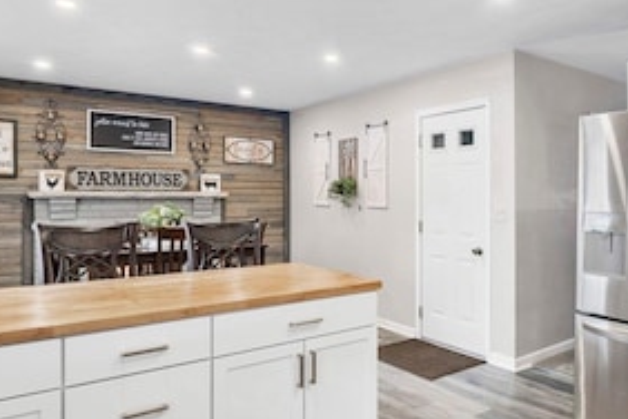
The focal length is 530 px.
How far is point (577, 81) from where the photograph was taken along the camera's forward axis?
4.31m

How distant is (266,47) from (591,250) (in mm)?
2974

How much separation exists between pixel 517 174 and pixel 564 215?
0.74m

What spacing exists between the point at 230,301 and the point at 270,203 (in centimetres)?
525

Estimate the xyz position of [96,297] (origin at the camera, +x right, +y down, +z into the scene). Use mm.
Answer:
(-825, 352, 2470)

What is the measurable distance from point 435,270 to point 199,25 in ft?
9.10

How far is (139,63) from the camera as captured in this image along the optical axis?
17.3ft

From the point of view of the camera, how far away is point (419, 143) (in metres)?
4.87

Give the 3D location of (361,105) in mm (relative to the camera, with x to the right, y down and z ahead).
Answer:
(596, -1156, 5824)

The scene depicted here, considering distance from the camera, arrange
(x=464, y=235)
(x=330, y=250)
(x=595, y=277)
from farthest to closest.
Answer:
(x=330, y=250), (x=464, y=235), (x=595, y=277)

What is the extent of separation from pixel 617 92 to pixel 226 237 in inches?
156

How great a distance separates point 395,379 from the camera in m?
3.93

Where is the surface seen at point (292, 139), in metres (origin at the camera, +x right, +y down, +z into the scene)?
(-0.17, -0.98, 7.45)

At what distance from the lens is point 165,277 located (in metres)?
2.97

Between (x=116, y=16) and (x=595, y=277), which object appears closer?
(x=595, y=277)

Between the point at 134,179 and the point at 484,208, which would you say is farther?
the point at 134,179

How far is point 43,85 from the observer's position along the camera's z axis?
21.3 ft

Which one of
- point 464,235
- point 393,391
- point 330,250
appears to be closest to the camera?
point 393,391

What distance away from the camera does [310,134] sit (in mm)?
6908

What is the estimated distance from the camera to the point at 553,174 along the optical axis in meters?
4.11

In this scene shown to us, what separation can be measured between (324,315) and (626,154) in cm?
174

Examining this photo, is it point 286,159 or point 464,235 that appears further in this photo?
point 286,159

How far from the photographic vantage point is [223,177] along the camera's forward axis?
7.23m
